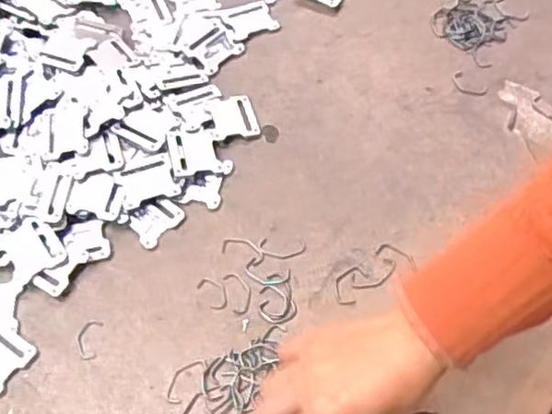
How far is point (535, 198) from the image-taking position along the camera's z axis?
351 millimetres

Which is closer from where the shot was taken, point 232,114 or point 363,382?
point 363,382

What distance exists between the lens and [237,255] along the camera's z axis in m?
0.528

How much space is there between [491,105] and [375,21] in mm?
157

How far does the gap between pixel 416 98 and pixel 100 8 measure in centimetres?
34.3

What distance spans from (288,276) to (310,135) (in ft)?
0.485

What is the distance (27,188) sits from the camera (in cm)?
54.7

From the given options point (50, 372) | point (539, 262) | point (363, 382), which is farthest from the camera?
point (50, 372)

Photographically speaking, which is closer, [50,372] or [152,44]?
[50,372]

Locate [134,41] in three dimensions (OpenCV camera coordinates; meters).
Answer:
(-0.144, -0.168, 0.653)

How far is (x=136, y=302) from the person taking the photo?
51.3 cm

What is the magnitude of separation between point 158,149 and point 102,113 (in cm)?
6.2

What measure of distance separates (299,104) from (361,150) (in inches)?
3.09

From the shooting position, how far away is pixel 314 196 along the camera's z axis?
558 millimetres

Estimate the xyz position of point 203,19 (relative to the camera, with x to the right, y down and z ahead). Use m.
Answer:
(-0.075, -0.192, 0.661)

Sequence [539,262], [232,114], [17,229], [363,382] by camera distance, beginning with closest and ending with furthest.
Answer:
1. [539,262]
2. [363,382]
3. [17,229]
4. [232,114]

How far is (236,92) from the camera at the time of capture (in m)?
0.618

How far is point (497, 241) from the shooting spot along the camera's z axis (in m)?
0.352

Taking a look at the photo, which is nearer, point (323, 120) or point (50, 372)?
point (50, 372)

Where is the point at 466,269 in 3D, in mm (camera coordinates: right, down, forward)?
(108, 35, 354)

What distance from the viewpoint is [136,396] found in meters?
0.471

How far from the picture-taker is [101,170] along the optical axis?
0.557 m

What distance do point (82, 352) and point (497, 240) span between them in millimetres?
321
